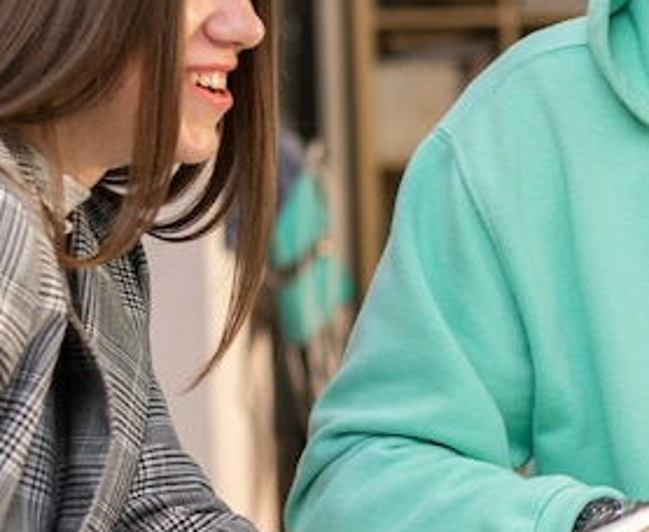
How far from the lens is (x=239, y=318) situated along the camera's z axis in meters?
1.42

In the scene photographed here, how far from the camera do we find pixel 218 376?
3064 millimetres

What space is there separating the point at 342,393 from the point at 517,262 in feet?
0.57

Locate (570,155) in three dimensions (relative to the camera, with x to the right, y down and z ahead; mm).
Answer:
(201, -90, 1677)

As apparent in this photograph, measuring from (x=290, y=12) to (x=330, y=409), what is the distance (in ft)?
11.3

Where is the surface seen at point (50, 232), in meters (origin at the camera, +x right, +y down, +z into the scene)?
(-0.16, -0.02, 1.19)

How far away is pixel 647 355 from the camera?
5.33 ft

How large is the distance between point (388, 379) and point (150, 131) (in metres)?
0.45

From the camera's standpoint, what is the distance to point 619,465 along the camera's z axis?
5.34 ft

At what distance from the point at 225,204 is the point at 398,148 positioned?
430 cm

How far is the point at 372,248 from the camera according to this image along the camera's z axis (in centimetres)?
569

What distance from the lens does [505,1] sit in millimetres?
5719

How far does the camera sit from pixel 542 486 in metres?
1.43

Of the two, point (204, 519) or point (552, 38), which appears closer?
point (204, 519)

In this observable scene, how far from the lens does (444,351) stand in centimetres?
161

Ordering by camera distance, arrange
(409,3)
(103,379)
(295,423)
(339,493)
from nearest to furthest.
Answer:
(103,379) < (339,493) < (295,423) < (409,3)

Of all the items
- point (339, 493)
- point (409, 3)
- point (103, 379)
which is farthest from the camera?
point (409, 3)

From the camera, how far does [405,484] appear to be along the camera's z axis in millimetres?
1520

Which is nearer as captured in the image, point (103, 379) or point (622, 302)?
point (103, 379)

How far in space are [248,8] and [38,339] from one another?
0.26 meters

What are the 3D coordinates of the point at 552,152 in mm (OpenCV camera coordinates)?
(187, -93, 1690)

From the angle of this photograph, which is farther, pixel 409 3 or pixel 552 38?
pixel 409 3

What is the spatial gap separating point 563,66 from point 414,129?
4.01m
